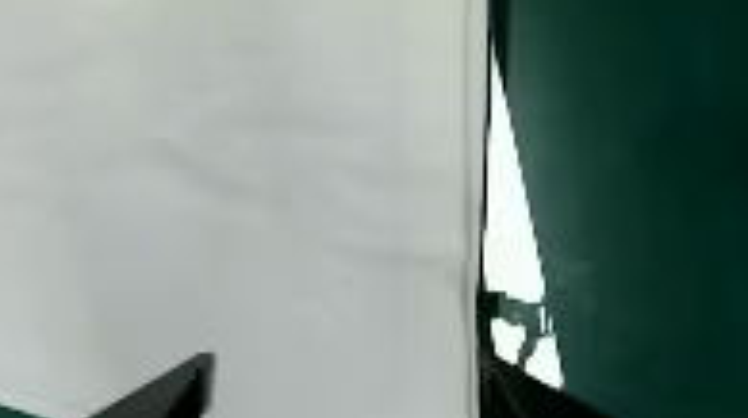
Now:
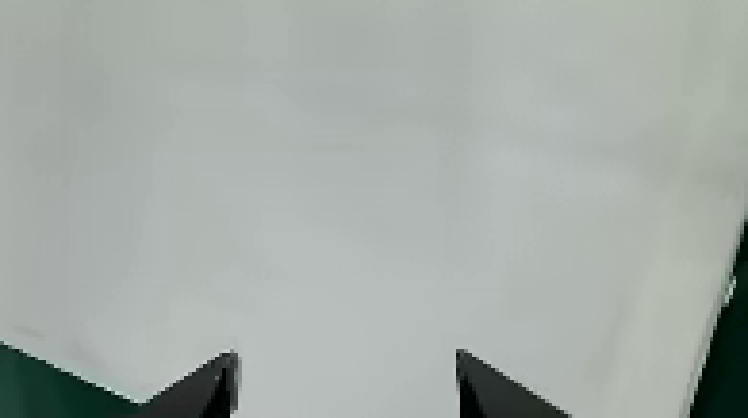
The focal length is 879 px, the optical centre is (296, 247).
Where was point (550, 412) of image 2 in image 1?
on the gripper
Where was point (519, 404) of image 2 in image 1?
on the gripper
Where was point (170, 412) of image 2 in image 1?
on the gripper
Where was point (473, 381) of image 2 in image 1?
on the gripper
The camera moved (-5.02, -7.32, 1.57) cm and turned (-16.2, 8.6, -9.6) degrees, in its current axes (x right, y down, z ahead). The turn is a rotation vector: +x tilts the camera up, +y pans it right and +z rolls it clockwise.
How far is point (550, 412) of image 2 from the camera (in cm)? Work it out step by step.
Match in image 1: it moves with the camera, so can't triangulate
Depth by eye ≈ 13.5 cm
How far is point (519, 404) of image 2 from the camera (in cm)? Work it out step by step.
Match in image 1: it moves with the camera, so can't triangulate
Depth by eye ≈ 13.8 cm
